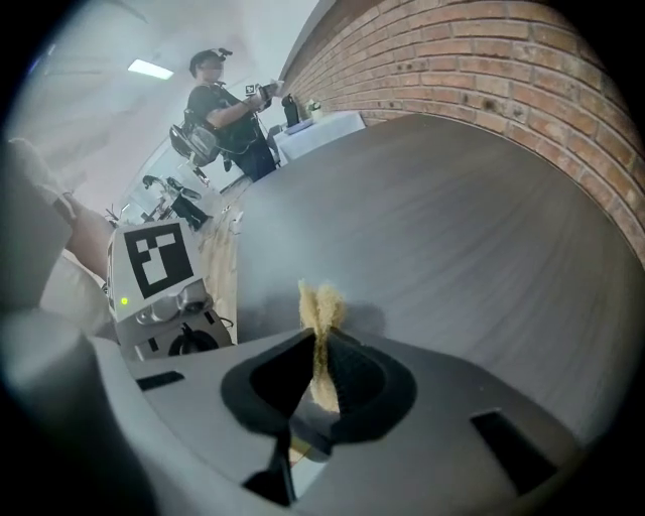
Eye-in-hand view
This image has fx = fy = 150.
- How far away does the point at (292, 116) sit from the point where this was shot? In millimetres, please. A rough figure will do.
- It's 1737mm away.
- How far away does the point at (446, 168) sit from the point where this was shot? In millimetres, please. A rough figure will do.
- It's 217mm away.
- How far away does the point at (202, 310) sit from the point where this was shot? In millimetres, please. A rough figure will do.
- It's 134mm away.
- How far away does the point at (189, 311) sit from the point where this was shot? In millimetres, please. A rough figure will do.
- It's 119mm away.
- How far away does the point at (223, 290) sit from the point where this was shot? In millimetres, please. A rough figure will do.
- It's 1453mm away.
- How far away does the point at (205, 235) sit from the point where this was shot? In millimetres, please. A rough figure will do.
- It's 2468mm away.
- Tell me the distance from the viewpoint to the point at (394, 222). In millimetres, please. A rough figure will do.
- It's about 200mm away.
